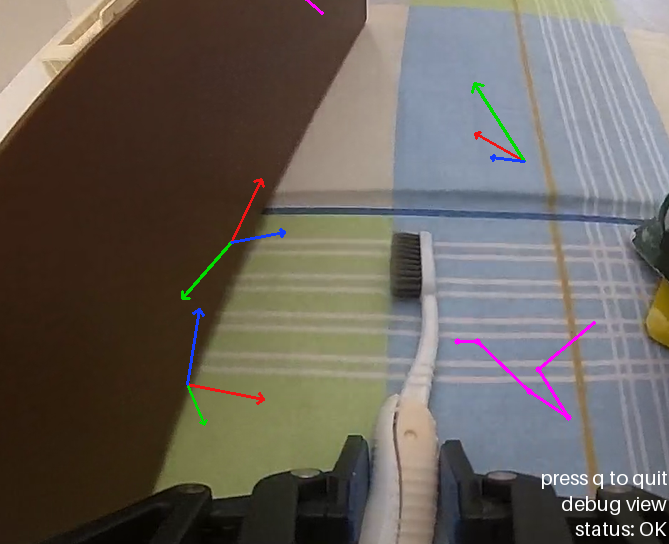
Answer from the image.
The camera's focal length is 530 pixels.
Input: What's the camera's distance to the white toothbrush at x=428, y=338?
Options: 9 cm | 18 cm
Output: 18 cm
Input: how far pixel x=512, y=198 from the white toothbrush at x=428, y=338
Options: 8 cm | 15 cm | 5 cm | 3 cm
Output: 8 cm
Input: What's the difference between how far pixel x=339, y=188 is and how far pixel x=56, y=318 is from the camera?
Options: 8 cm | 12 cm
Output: 12 cm
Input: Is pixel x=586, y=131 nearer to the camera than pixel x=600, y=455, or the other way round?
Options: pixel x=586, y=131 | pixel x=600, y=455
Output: pixel x=600, y=455
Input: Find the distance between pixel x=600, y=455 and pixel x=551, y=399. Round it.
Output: 3 cm.
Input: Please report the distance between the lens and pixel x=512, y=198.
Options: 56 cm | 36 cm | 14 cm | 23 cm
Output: 23 cm
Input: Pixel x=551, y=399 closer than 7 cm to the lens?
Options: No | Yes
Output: No
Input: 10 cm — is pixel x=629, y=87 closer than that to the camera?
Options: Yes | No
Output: No
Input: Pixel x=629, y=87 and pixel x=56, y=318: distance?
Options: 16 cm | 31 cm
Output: 31 cm
